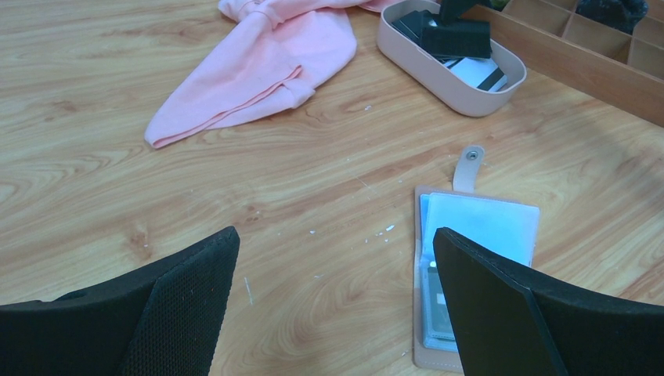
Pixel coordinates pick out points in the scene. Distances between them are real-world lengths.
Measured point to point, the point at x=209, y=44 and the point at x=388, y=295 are 36 cm apart.
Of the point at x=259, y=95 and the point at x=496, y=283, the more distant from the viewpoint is the point at x=259, y=95.
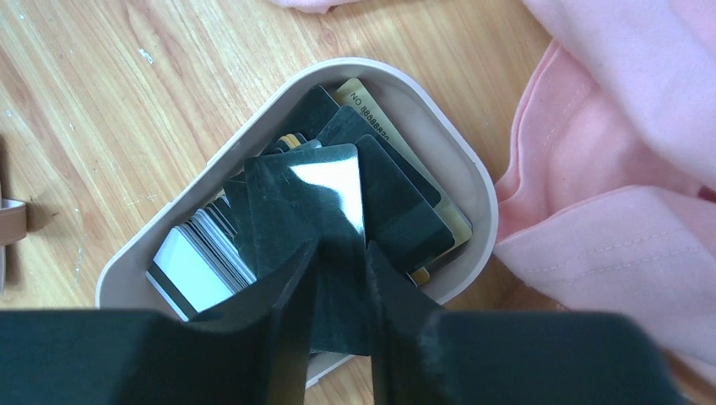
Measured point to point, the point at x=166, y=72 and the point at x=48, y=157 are 10 cm apart.
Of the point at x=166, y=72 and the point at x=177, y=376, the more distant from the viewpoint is the point at x=166, y=72.
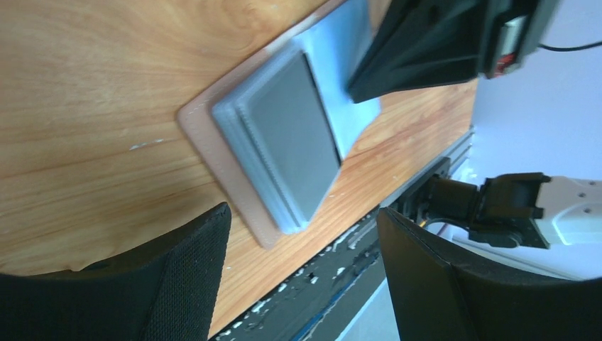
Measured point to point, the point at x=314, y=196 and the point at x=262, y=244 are 4 cm apart.
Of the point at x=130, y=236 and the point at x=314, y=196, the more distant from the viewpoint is the point at x=314, y=196.
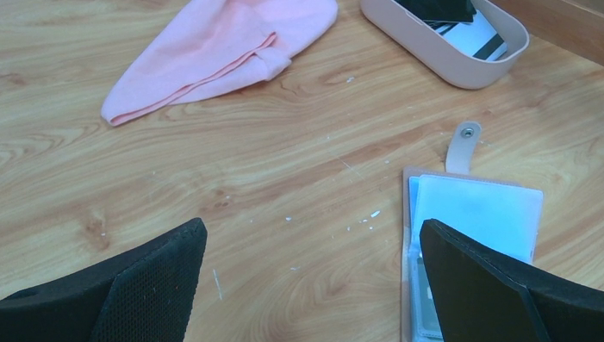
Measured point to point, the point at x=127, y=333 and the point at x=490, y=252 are 10 cm apart.
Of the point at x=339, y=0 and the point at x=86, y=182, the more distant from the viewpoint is the point at x=339, y=0.
